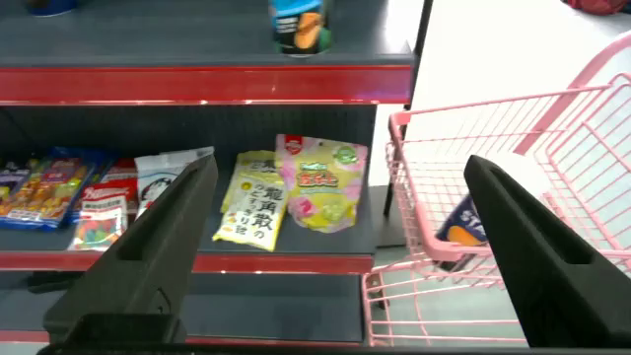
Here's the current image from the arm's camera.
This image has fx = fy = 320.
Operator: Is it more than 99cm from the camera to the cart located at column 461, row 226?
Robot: no
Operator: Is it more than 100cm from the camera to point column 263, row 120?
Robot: no
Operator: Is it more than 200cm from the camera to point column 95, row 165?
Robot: no
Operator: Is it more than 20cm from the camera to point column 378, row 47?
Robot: yes
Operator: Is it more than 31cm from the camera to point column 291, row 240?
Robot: yes
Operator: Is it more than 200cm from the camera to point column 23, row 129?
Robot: no
